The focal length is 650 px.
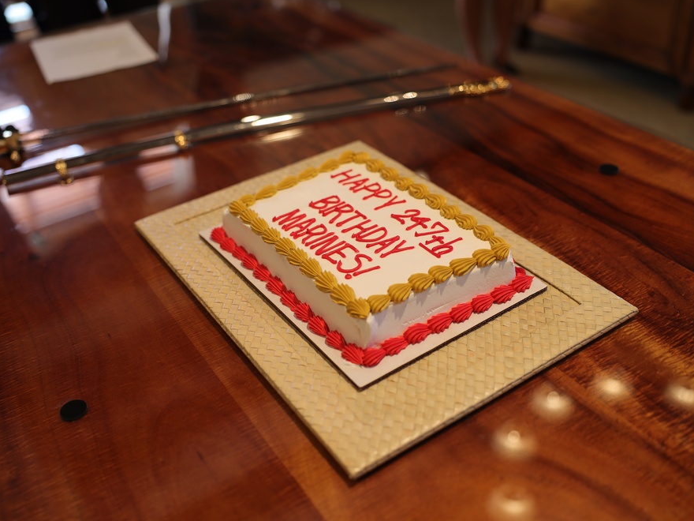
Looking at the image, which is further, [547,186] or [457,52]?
[457,52]

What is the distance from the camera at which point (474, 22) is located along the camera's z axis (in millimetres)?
2746

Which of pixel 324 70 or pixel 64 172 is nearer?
pixel 64 172

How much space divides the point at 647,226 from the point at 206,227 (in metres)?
0.69

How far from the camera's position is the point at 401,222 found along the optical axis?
91 cm

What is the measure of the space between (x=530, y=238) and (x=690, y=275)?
0.73ft

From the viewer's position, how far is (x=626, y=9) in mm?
2529

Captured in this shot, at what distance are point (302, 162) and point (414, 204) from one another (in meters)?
0.32

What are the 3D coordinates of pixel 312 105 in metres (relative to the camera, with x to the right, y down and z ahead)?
(-0.08, -0.34, 1.42)

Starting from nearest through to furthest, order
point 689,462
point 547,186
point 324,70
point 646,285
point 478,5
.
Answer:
point 689,462, point 646,285, point 547,186, point 324,70, point 478,5

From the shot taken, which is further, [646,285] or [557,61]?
[557,61]

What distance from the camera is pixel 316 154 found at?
4.10ft

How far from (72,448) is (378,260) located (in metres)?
0.43

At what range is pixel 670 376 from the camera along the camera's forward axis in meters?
0.76

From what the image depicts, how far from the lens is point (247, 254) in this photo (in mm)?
955

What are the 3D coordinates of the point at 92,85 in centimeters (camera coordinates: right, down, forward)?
(-61, -42, 156)

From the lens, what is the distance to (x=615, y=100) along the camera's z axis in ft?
8.63

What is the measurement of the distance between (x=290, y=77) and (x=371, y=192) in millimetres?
676

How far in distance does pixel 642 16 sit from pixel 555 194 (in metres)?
1.78

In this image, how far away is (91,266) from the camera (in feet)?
3.32

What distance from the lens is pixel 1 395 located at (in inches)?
31.7

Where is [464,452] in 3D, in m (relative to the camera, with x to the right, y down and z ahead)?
(0.13, 0.21, 0.70)

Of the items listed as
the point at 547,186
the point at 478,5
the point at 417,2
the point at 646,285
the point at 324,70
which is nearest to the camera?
the point at 646,285
